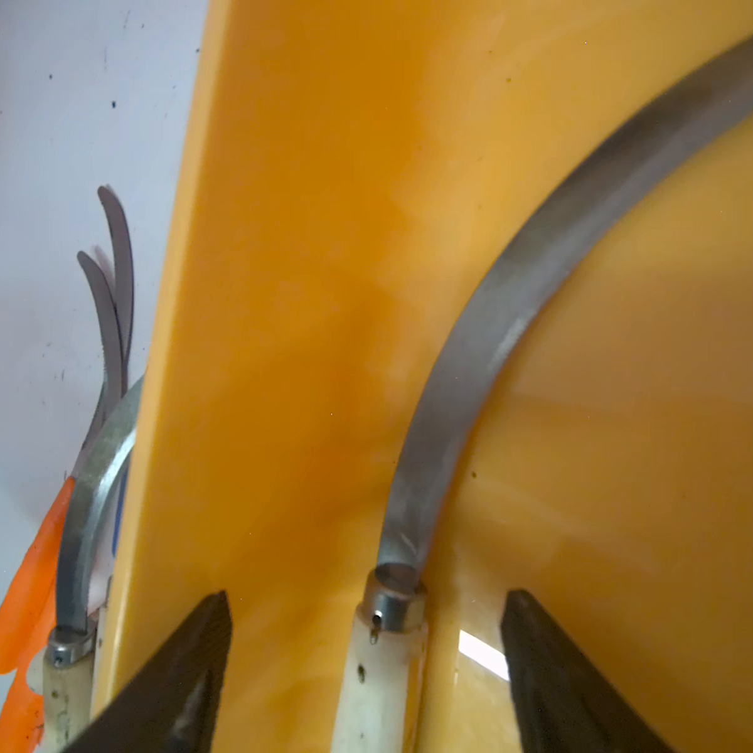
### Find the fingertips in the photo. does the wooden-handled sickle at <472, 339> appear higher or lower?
higher

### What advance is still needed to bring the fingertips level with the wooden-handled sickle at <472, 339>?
1.2 inches

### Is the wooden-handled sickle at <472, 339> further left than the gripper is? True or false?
false

